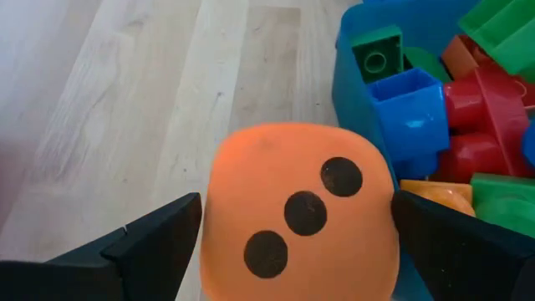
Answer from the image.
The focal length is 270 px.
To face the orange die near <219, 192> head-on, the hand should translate 3.0 cm to the left and 0.5 cm up.
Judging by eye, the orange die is 10.6 cm from the camera.
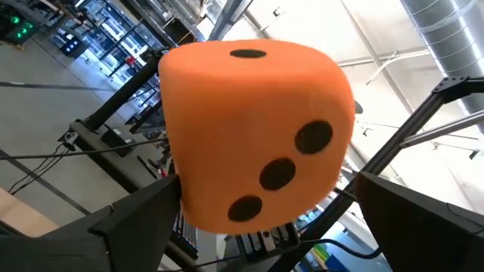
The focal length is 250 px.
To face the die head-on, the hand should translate 0.5 cm to the left and 2.8 cm up.
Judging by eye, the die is 8.8 cm from the camera.
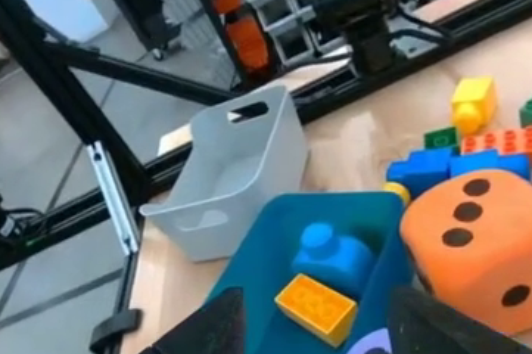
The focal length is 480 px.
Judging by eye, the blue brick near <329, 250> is 35.3 cm from the camera.
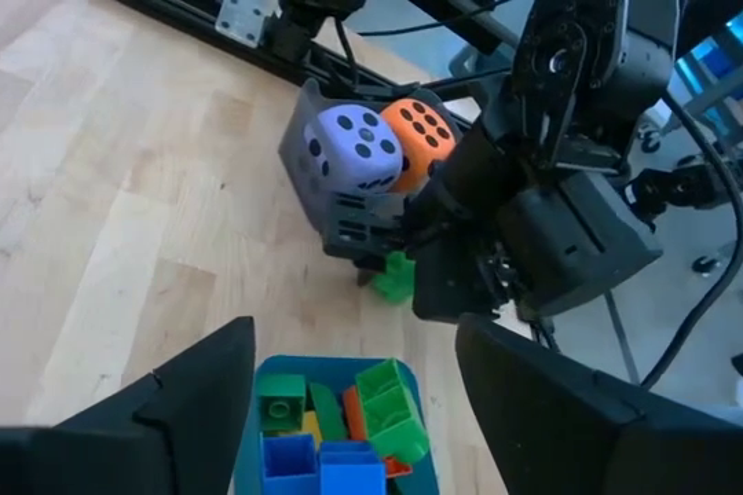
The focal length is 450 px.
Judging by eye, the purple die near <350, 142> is 40.1 cm from the camera.
